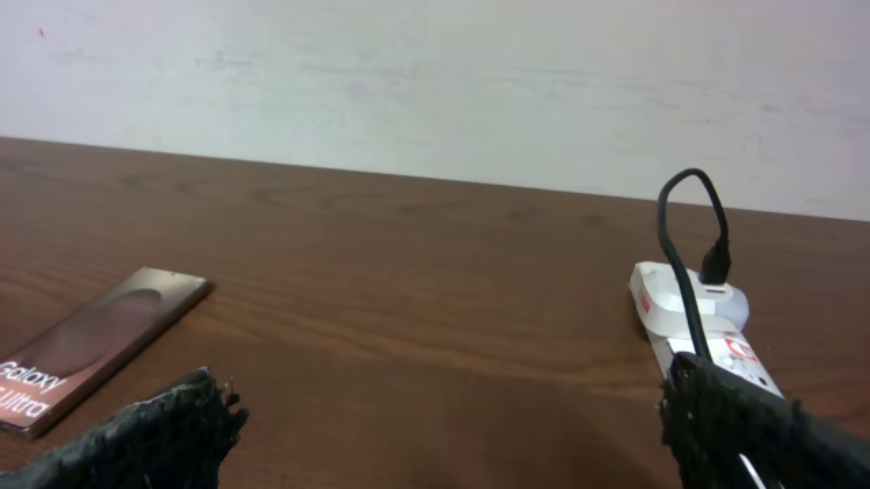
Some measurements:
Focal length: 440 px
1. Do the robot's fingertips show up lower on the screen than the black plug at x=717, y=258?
Yes.
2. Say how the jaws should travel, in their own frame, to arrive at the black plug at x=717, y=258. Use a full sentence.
The TCP reaches the black plug at x=717, y=258 after a tool-frame translation of 21.3cm to the right, 7.6cm down and 22.3cm forward.
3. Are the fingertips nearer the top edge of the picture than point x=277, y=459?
Yes.
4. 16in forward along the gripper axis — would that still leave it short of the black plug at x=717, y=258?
No.
